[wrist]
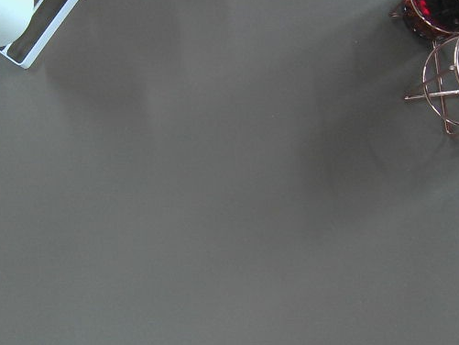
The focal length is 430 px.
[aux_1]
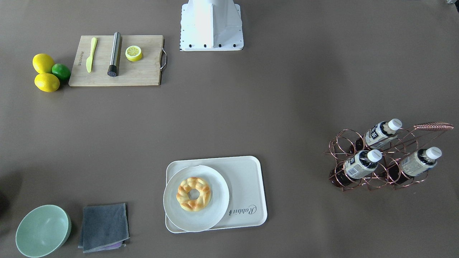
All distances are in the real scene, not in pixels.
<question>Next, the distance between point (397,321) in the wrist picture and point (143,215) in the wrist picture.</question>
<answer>Straight-line distance, point (397,321) in the wrist picture to point (143,215) in the wrist picture: 0.275 m.</answer>
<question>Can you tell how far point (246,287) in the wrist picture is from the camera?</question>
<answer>Relative to the camera, point (246,287) in the wrist picture sits at a depth of 0.432 m.</answer>
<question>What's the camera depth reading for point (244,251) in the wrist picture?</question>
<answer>The camera sees point (244,251) in the wrist picture at a depth of 0.435 m.</answer>
